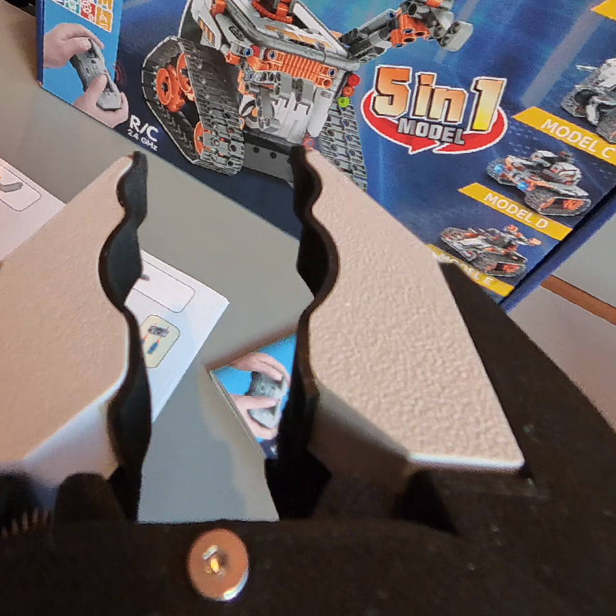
[request] The spot at pixel x=494, y=223 is less than 10 centimeters from camera, true? (Y/N)
[reply] N
[request] Check if the spot at pixel x=312, y=181 is closer to camera than the spot at pixel x=553, y=195. (Y/N)
[reply] Y
[request] Given the spot at pixel x=607, y=296 and the spot at pixel x=103, y=228, return the one closer to the camera.
[reply] Between the spot at pixel x=607, y=296 and the spot at pixel x=103, y=228, the one more in the foreground is the spot at pixel x=103, y=228.
[request] How far does the spot at pixel x=340, y=385 lie from the point of view of this shot?
[reply] Relative to the camera, the spot at pixel x=340, y=385 sits at a depth of 7.7 centimeters.
[request] Please report the distance between the lens and the spot at pixel x=604, y=482.
[reply] The spot at pixel x=604, y=482 appears at a camera distance of 7.2 centimeters.
[request] How far is it from the spot at pixel x=604, y=482 over to the spot at pixel x=340, y=385?
[reply] From the spot at pixel x=604, y=482 to the spot at pixel x=340, y=385 it is 3.1 centimeters.
[request] dist the spot at pixel x=607, y=296 to the spot at pixel x=494, y=223?
[reply] A straight line from the spot at pixel x=607, y=296 to the spot at pixel x=494, y=223 would be 18.8 centimeters long.
